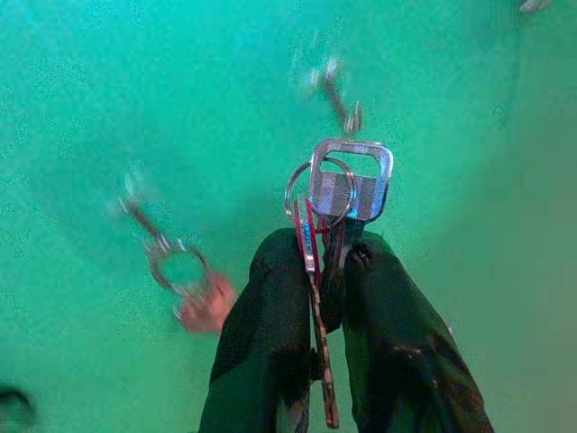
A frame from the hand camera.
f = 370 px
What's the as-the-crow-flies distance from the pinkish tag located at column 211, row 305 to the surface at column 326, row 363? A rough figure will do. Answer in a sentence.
distance from the pinkish tag located at column 211, row 305 to the surface at column 326, row 363 is roughly 9 centimeters
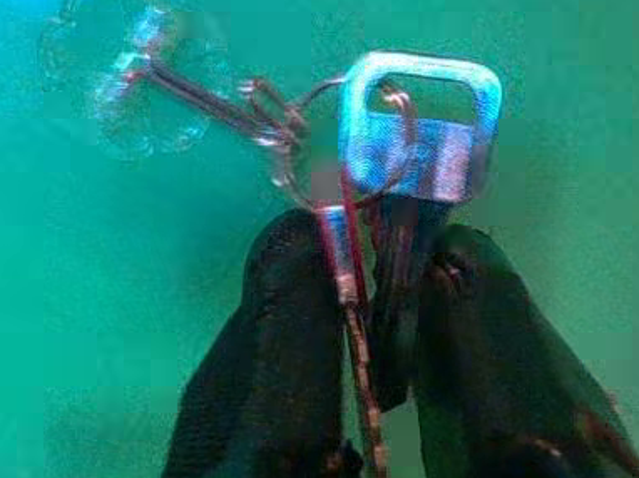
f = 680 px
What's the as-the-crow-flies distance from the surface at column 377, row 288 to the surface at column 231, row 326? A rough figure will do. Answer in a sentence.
distance from the surface at column 377, row 288 to the surface at column 231, row 326 is roughly 2 centimeters
